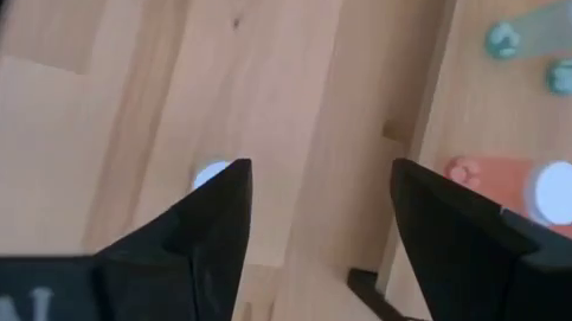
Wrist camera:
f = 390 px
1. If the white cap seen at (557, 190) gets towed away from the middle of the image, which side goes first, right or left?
Right.
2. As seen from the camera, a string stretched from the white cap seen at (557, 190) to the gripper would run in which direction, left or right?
Left.
